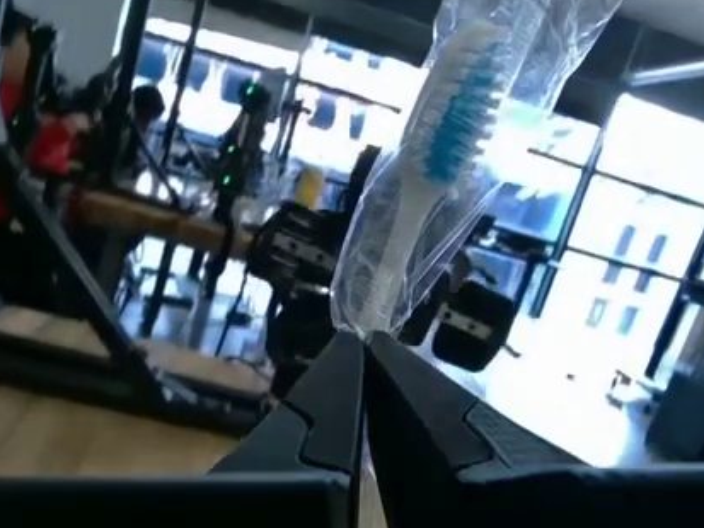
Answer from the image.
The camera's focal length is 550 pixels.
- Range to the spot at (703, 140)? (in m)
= 4.633
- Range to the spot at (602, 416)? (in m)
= 3.381
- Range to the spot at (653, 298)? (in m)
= 4.653
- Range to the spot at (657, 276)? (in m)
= 4.635
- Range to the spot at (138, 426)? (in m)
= 0.501
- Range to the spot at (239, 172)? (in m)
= 1.642
